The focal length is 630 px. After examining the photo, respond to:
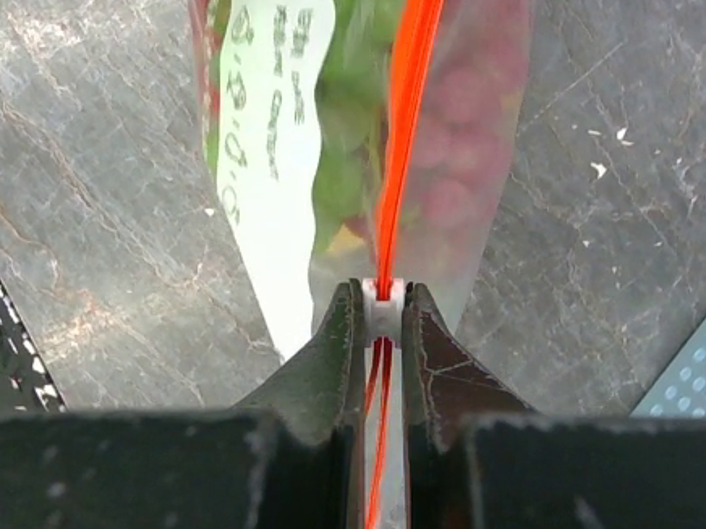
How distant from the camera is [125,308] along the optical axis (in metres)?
0.378

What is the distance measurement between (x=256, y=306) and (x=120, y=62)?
0.156 meters

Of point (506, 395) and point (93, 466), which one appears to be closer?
point (93, 466)

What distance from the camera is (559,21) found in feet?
1.143

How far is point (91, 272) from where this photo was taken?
37.1cm

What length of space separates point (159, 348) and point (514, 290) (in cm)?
21.6

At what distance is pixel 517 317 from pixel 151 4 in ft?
0.914

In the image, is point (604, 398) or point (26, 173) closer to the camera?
point (26, 173)

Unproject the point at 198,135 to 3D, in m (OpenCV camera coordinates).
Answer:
(-0.086, -0.073, 0.355)

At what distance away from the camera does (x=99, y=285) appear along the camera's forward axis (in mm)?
373

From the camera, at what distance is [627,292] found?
392 mm

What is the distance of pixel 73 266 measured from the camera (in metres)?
0.370

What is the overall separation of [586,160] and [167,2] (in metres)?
0.256

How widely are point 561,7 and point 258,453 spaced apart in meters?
0.371

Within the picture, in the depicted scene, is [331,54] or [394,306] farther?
[331,54]

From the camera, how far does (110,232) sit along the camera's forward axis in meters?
0.366

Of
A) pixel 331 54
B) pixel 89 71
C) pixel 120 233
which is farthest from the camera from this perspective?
pixel 120 233

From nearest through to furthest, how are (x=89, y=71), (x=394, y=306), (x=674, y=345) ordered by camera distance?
1. (x=394, y=306)
2. (x=89, y=71)
3. (x=674, y=345)

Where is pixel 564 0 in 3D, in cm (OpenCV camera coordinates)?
(12.1, -15.2, 34.5)

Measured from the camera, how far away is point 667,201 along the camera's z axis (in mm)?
379

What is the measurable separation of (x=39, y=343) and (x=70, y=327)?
0.79 inches

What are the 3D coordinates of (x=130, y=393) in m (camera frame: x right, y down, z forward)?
(-0.132, 0.076, 0.391)

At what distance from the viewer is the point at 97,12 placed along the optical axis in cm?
33.6
